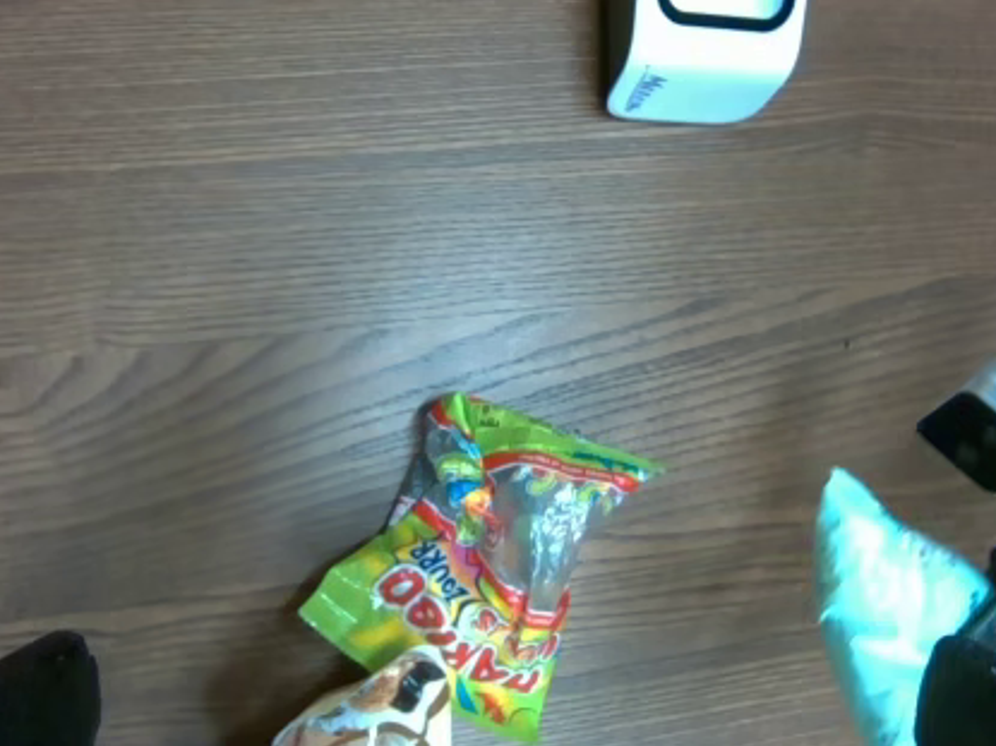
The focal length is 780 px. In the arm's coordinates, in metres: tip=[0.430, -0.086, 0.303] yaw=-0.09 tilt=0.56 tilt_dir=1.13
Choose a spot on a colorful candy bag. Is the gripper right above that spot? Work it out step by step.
Colorful candy bag: pixel (454, 584)
Spot straight below the gripper: (367, 506)
Gap right in the picture ≈ 0.039 m
Gap up in the picture ≈ -0.034 m
Picture right, in the arm's axes = (cos(yaw), sin(yaw)) = (cos(-0.09), sin(-0.09)) = (0.996, -0.090)
Picture up, in the arm's axes = (-sin(yaw), cos(yaw)) = (0.090, 0.996)
Move = gap right * picture right + gap up * picture up = 0.039 * (0.996, -0.090) + (-0.034) * (0.090, 0.996) = (0.036, -0.037) m
Target = tip + move = (0.430, -0.086) + (0.036, -0.037) = (0.466, -0.123) m
Distance to move = sqrt(0.036^2 + (-0.037)^2) = 0.052 m
Lined up (within 0.02 m)? 0.052 >= 0.02, so no
